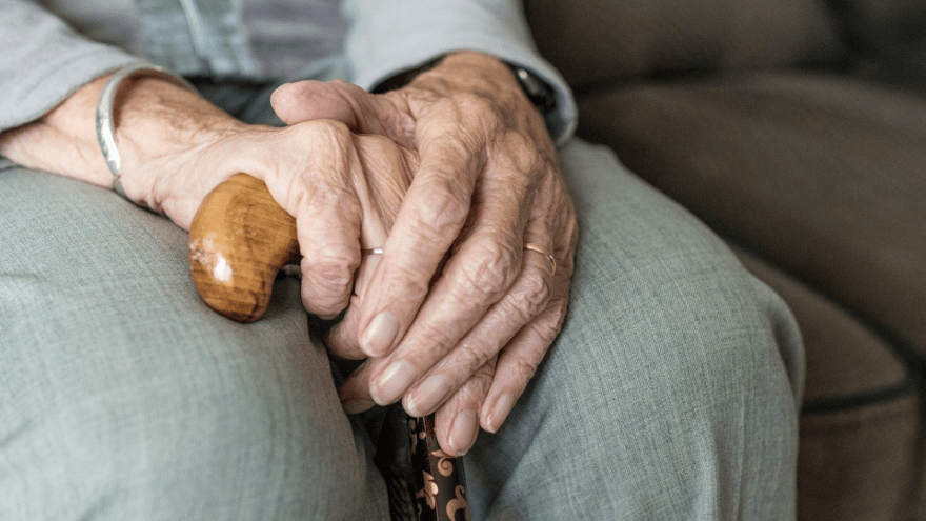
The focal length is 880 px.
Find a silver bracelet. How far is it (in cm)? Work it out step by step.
Location: (107, 115)
Edge pixels: (113, 188), (141, 63)
Span in the image = √((141 − 113)² + (188 − 63)²) = 128 px
True span ≈ 5.8 cm
Depth = focal length × true span ÷ span in the image = 880 × 5.8 ÷ 128 = 39.9 cm
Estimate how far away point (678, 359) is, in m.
0.385
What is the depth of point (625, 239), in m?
0.427
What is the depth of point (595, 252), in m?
0.422
